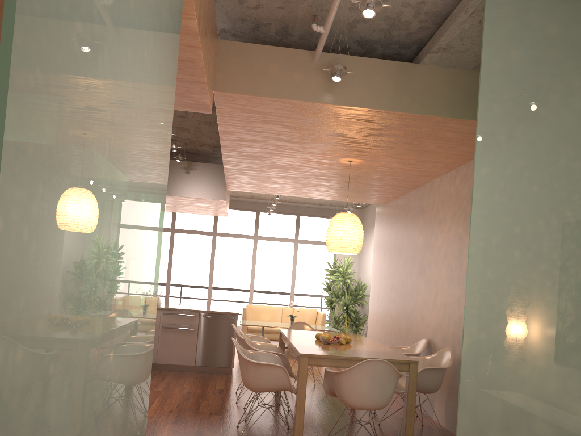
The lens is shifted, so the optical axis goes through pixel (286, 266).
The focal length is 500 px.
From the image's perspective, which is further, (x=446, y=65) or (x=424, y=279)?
(x=424, y=279)

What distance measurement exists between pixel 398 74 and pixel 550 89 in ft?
4.25

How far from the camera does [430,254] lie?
607cm

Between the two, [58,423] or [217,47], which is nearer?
[58,423]

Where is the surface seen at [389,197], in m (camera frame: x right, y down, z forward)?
(1.55, -1.04, 7.55)

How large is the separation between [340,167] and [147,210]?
458 cm

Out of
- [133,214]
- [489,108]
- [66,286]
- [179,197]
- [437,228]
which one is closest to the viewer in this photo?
[66,286]

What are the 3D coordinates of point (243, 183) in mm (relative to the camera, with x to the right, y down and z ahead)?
(-643, -1221, 7372)

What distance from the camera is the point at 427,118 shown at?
4027mm

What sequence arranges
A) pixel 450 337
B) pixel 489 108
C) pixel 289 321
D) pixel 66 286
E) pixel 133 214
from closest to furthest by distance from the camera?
pixel 66 286, pixel 133 214, pixel 489 108, pixel 450 337, pixel 289 321

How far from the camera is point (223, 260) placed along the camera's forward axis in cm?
1238

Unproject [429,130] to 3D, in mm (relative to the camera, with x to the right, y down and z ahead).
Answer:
(1224, -1171, 4303)

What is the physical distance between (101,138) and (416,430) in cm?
480

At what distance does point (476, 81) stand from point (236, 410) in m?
3.87

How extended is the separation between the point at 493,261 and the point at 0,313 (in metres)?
2.72

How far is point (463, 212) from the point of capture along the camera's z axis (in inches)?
206

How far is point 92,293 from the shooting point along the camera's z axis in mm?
1038

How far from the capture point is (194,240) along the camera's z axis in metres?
12.3

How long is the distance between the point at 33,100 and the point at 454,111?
3.82 m

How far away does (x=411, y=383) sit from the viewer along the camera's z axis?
428cm

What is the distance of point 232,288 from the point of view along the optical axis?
1238cm

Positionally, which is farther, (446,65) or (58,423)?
(446,65)

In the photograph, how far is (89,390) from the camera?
3.53 feet
